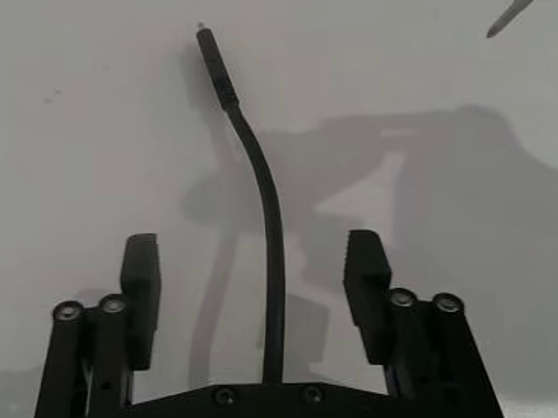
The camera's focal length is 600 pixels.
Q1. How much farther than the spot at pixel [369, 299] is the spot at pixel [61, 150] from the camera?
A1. 0.069 m

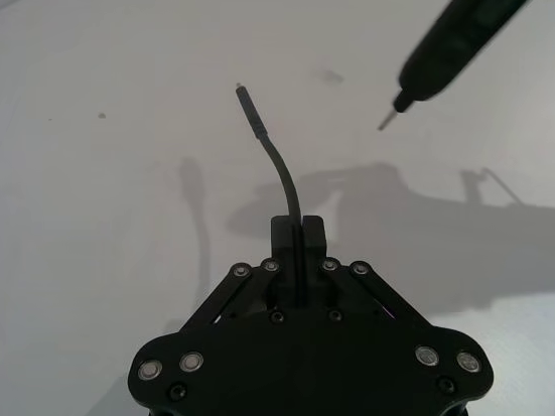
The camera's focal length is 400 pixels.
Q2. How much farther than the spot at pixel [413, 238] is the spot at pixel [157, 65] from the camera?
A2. 0.071 m

